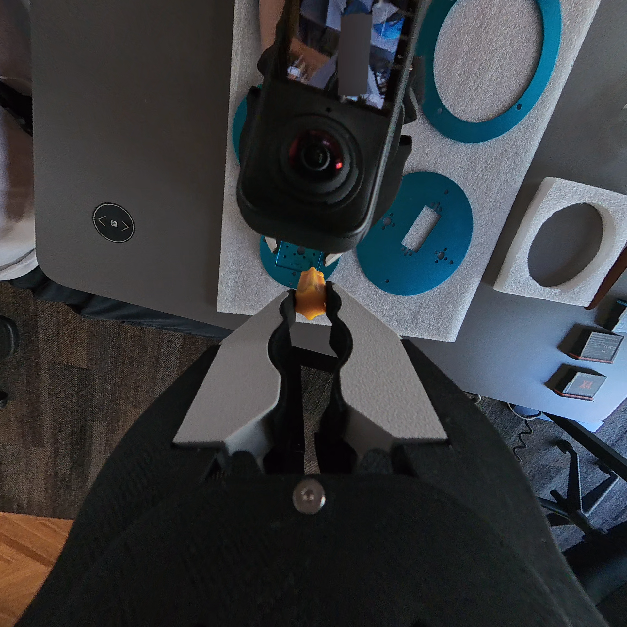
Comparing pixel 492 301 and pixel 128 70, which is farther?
pixel 492 301

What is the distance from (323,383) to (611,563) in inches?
54.83

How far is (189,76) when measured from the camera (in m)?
0.21

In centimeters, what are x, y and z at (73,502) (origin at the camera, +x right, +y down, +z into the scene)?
(-122.9, 96.6, 134.6)

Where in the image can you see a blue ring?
[542, 68]

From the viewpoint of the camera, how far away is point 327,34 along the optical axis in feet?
0.25

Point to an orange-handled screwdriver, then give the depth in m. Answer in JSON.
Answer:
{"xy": [309, 292], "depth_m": 0.128}

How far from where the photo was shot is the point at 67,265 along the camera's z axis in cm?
25.2

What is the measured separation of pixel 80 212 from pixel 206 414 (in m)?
0.27

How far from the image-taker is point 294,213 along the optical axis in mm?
79

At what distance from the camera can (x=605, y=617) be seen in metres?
0.81

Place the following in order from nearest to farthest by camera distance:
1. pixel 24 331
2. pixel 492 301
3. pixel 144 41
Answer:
1. pixel 144 41
2. pixel 492 301
3. pixel 24 331

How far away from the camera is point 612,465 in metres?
1.09

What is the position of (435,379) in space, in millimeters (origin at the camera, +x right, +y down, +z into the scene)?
(37, 20, 80)

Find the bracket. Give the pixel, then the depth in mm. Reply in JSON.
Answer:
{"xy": [295, 258], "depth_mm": 264}

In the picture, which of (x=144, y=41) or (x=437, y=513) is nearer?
(x=437, y=513)

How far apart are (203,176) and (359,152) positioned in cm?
20.5

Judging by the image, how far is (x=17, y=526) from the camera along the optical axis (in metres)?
1.38

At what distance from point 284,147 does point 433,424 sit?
85mm

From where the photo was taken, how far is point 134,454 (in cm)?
6.1
